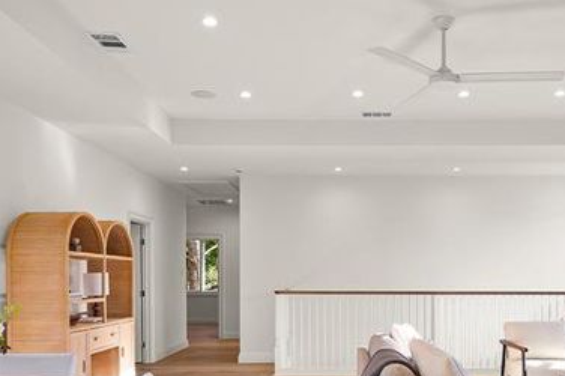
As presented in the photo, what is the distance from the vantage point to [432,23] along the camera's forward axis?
4214 millimetres

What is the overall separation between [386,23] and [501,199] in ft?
16.3

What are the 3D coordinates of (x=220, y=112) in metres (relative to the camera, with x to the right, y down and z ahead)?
(-0.61, -0.74, 6.66)

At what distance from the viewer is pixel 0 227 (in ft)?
16.6

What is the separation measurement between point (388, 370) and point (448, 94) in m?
3.40

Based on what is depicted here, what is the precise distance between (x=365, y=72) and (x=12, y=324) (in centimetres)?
349

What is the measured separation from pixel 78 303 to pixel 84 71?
215cm

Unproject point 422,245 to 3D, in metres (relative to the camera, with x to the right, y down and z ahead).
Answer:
(1.99, 0.83, 8.50)

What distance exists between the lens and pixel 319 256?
338 inches

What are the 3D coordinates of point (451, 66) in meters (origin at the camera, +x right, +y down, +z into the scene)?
(1.38, -0.95, 5.06)

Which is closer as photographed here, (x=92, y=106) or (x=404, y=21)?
(x=404, y=21)

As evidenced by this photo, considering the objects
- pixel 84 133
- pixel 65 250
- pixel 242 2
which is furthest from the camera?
pixel 84 133

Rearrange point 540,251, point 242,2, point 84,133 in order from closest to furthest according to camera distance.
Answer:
point 242,2 → point 84,133 → point 540,251

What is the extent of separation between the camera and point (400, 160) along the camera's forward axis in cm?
751

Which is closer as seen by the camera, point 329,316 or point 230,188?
point 329,316

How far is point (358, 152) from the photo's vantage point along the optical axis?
284 inches

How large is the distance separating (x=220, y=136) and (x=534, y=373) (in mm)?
4087

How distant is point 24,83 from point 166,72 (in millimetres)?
1103

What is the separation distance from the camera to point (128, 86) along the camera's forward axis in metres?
5.57

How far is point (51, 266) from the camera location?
16.5 feet

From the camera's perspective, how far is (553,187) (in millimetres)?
8353

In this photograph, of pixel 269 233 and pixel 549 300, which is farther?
pixel 269 233

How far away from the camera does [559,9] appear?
3.97m
